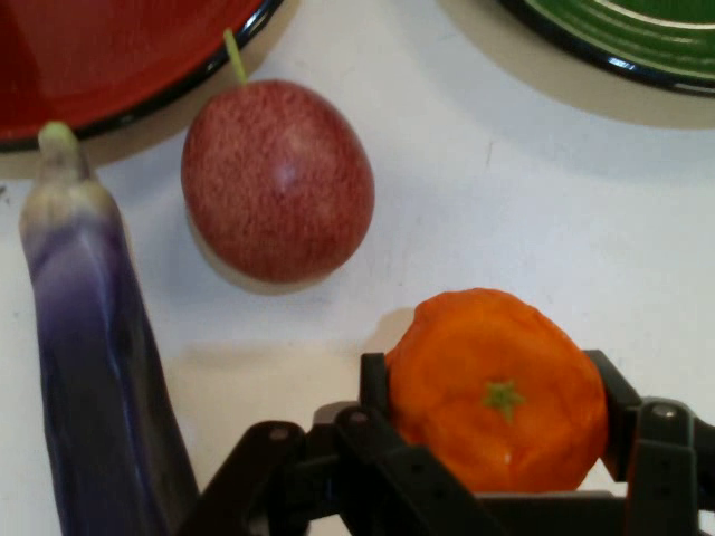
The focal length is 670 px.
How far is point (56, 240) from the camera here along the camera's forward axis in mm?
218

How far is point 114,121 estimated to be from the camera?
22.7 centimetres

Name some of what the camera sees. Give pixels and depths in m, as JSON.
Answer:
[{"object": "green plate", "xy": [626, 32], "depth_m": 0.247}, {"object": "purple eggplant", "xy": [95, 369], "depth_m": 0.218}, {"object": "red plate", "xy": [99, 56], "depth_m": 0.261}]

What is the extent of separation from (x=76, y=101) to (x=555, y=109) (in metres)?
0.180

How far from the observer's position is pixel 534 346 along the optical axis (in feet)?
0.518

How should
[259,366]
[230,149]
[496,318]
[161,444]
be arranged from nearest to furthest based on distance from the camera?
1. [496,318]
2. [230,149]
3. [161,444]
4. [259,366]

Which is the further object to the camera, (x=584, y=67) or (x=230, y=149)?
(x=584, y=67)

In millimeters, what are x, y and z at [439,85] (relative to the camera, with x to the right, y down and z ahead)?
(31, -70, 261)

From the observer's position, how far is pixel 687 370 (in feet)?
0.820

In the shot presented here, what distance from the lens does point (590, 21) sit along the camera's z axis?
245 millimetres

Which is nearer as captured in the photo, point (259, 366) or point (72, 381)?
point (72, 381)

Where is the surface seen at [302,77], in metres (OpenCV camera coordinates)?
(-0.022, -0.074, 0.263)

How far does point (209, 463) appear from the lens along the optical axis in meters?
0.252

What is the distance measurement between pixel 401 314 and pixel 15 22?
7.36 inches

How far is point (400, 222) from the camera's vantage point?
257 millimetres

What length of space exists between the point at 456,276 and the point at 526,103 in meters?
0.072

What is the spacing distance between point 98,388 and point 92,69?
0.405 feet

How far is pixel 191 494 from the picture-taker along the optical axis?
0.794 feet
